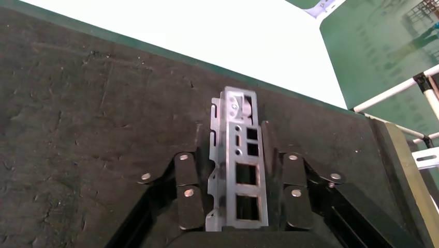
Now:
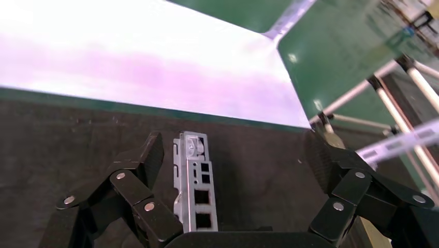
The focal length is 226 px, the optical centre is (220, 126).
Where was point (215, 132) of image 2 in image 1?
[262, 98]
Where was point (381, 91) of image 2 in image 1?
[428, 92]
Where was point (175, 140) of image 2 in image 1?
[214, 100]
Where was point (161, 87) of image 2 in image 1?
[191, 48]
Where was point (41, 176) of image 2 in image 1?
[33, 115]
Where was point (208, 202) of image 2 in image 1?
[255, 183]
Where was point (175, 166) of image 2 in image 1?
[212, 131]
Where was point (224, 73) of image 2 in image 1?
[261, 45]
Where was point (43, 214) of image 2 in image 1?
[29, 166]
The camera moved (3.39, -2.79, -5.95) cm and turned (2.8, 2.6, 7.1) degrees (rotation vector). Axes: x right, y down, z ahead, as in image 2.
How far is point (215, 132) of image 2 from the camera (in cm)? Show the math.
Same point in image 1: (262, 98)
Lens distortion: small
Corrected for the turn = (262, 98) rotated by (-2.8, -2.6, -7.1) degrees = (248, 105)
Parallax in x = 248 - 215 = 33 px
Pixels from centre = 248 - 220 = 28 px
Depth = (focal length * move right - pixels from centre * move ahead) / parallax = (226 * 3.39 - 28 * (-5.95)) / 33 = (766.14 - (-166.6)) / 33 = 932.74 / 33 = 28.3 cm
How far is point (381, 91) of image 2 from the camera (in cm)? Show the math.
Same point in image 1: (428, 92)
Lens distortion: small
Corrected for the turn = (428, 92) rotated by (-2.8, -2.6, -7.1) degrees = (403, 81)
Parallax in x = 403 - 381 = 22 px
Pixels from centre = 403 - 220 = 183 px
Depth = (focal length * move right - pixels from centre * move ahead) / parallax = (226 * 3.39 - 183 * (-5.95)) / 22 = (766.14 - (-1088.85)) / 22 = 1854.99 / 22 = 84.3 cm
